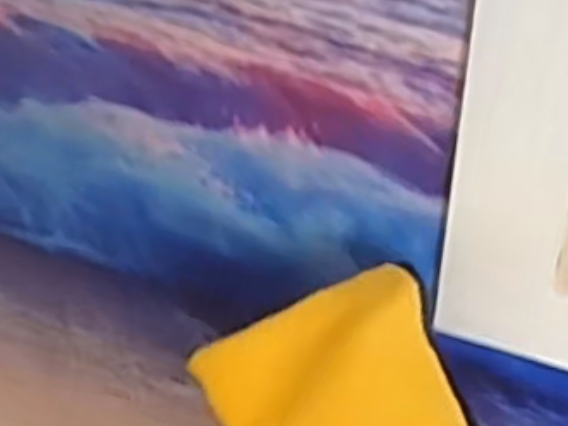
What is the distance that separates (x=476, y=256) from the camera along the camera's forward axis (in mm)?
452

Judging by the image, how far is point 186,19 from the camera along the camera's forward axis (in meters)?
0.435

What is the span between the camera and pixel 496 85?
388mm

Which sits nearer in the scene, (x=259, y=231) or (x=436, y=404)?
(x=436, y=404)

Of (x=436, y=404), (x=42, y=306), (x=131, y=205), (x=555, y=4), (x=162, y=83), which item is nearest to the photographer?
(x=555, y=4)

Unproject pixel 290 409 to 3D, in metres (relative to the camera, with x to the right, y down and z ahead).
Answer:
(0.003, 0.075, 0.386)

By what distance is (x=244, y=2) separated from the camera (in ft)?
1.374

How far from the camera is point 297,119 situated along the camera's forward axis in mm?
451

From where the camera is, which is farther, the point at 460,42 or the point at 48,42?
the point at 48,42

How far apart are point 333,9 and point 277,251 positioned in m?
0.152

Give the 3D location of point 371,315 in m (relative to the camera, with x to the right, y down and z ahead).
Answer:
(0.036, 0.042, 0.416)

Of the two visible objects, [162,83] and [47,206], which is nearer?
[162,83]

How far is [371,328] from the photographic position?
413 mm

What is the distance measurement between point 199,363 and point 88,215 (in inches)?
7.28

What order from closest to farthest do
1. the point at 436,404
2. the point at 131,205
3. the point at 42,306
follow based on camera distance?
the point at 436,404 → the point at 131,205 → the point at 42,306

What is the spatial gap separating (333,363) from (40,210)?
239 millimetres

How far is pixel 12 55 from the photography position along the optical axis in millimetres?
495

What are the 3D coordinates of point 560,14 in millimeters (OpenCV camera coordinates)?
(95, -68, 356)

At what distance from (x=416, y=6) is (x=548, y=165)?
0.081 m

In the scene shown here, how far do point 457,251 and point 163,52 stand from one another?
15.5cm

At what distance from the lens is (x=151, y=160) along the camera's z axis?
50.5cm

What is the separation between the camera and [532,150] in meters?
0.399

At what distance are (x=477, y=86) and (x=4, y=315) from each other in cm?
40.0
